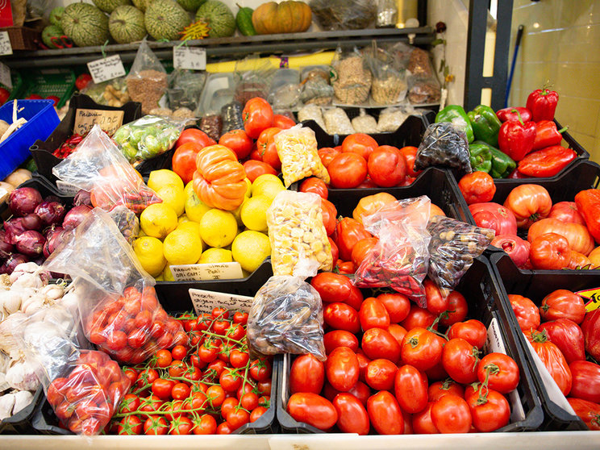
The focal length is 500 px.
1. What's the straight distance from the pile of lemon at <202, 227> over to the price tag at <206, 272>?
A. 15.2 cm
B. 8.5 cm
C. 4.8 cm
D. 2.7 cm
B
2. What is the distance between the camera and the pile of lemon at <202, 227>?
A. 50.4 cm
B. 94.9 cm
B
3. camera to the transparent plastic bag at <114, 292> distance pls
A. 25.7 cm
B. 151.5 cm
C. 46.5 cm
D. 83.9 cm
D
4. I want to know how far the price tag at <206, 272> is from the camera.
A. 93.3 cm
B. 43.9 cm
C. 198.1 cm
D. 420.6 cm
A
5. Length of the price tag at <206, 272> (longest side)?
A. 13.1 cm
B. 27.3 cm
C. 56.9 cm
A
